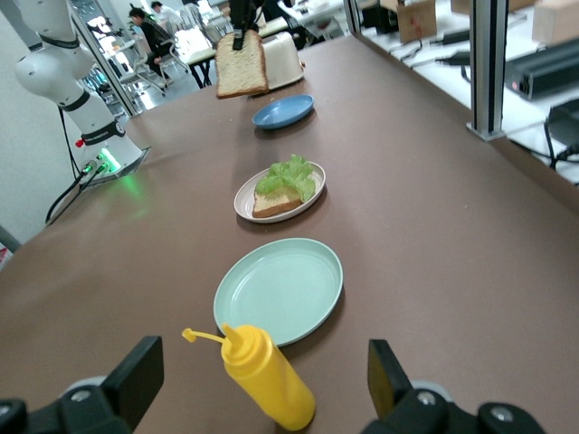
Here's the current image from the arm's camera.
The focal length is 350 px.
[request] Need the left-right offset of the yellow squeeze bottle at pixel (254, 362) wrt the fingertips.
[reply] 0.8 inches to the left
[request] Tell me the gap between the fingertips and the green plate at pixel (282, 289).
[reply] 14.5 inches
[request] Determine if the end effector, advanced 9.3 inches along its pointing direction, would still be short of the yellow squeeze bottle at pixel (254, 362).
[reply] nope
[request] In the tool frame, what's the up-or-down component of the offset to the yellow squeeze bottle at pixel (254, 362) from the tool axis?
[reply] 3.1 inches down
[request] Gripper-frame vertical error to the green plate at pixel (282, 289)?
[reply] 3.5 inches down
